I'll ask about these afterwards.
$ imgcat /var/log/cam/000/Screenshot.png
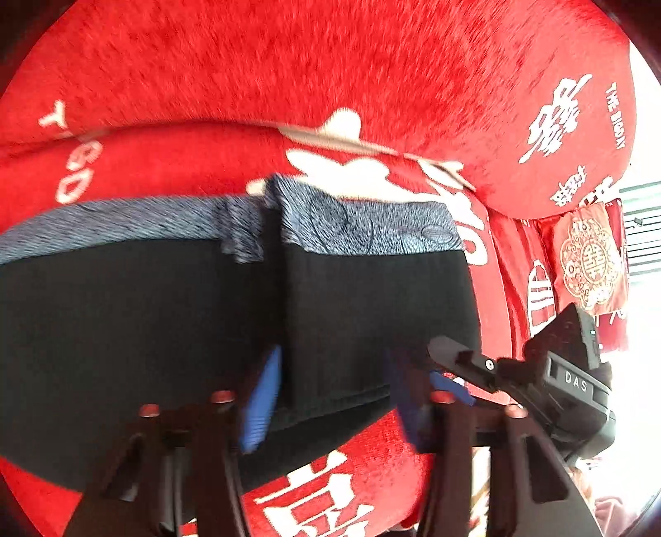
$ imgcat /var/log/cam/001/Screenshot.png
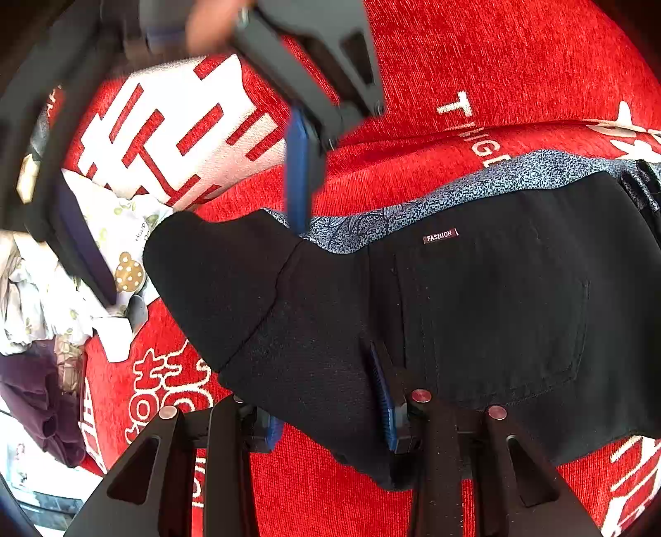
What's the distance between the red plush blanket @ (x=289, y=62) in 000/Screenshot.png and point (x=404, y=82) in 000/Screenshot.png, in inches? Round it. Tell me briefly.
Roughly 3 in in a straight line.
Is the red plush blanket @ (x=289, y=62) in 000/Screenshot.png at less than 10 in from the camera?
Yes
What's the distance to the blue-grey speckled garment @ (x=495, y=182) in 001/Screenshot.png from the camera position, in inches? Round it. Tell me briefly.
Estimated at 6 in.
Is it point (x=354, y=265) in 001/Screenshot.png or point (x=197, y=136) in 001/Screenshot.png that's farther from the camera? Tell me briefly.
My answer is point (x=197, y=136) in 001/Screenshot.png.
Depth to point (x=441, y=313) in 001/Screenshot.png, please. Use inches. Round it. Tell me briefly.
Approximately 5 in.
